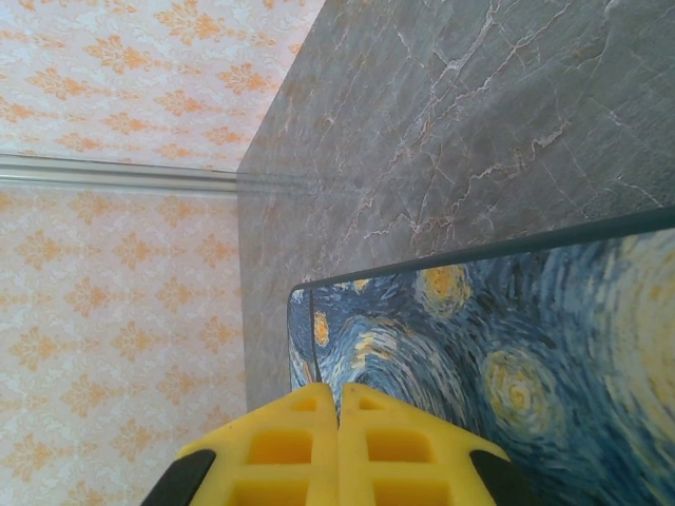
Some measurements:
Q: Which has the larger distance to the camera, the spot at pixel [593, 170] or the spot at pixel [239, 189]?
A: The spot at pixel [239, 189]
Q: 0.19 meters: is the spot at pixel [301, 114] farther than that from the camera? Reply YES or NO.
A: YES
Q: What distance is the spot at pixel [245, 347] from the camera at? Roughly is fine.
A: ~0.61 meters
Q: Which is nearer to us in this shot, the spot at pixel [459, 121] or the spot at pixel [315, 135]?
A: The spot at pixel [459, 121]
